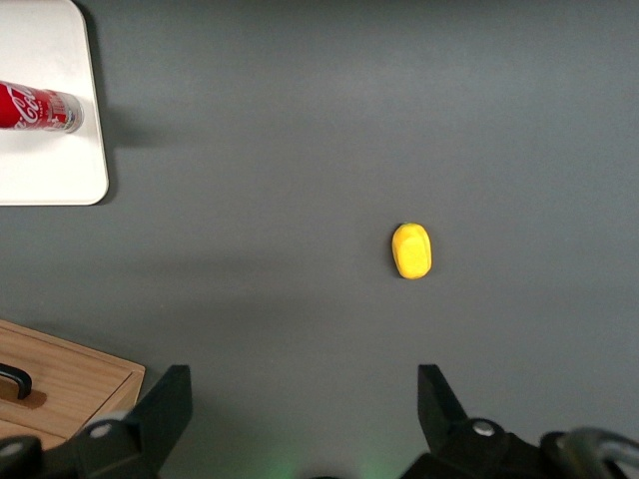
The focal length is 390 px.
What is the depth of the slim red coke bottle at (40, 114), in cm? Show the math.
True size ≈ 4.7 cm
Opposite edges: (40, 130), (42, 90)
Apparent size = sqrt((42 - 40)^2 + (130 - 90)^2) = 40 px
Distance = focal length * true size / apparent size = 390 * 4.7 / 40 = 45.8 cm
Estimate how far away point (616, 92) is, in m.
0.514
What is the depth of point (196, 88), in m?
0.512
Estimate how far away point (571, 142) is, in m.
0.529
